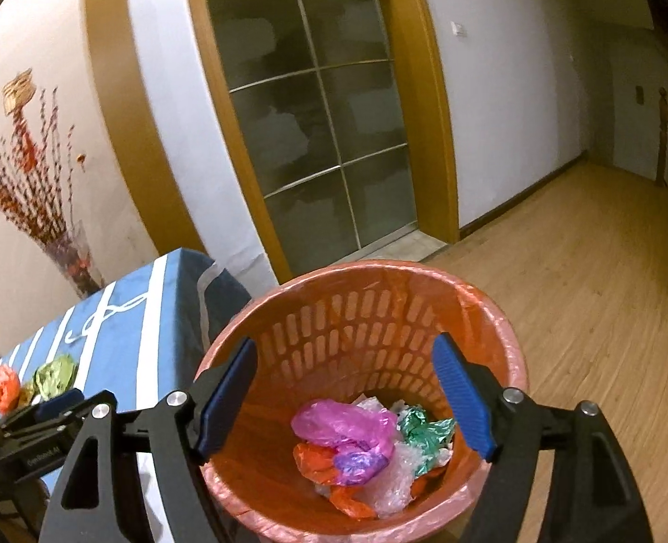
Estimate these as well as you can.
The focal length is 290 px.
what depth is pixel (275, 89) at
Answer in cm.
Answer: approx. 108.8 centimetres
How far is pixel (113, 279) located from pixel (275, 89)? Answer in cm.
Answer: approx. 102.8 centimetres
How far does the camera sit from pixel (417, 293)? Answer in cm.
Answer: approx. 30.2 centimetres
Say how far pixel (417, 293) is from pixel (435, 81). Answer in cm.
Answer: approx. 125.9 centimetres
